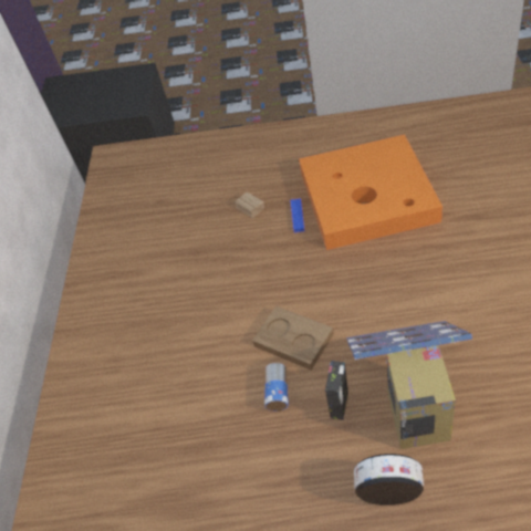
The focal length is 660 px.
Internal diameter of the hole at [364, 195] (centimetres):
4.5 centimeters
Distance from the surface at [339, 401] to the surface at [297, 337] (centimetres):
15.6 centimeters
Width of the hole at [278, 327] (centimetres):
3.6 centimeters
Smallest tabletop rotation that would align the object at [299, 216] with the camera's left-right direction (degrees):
87°
